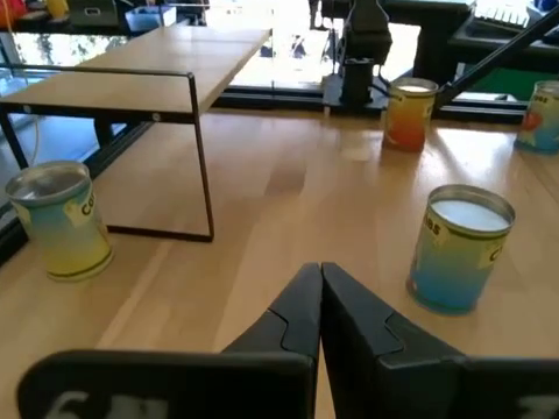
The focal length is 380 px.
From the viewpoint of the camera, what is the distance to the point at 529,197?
492 mm

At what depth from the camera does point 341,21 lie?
72.0cm

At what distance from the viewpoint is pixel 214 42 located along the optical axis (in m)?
0.564

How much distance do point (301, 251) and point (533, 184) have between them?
36.1 centimetres

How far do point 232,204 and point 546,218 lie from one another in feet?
1.273

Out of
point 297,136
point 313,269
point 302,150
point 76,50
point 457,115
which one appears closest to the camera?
point 313,269

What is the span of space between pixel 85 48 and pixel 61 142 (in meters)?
0.727

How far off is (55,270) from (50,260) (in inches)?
0.52

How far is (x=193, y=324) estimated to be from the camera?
12.82 inches

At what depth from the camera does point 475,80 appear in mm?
663

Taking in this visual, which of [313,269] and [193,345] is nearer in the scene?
[313,269]

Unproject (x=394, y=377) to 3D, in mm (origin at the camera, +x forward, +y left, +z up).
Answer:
(52, -16, -24)

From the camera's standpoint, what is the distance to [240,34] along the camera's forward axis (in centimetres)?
61.5

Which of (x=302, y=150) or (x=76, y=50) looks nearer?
(x=302, y=150)

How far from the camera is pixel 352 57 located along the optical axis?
0.670 m

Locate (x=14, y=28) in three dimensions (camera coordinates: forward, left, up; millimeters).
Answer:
(1917, 1347, 921)

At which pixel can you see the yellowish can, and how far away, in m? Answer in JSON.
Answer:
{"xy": [59, 219], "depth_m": 0.327}

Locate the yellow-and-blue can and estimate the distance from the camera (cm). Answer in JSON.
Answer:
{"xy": [460, 247], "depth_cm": 29.1}

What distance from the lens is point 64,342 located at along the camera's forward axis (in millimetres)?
310
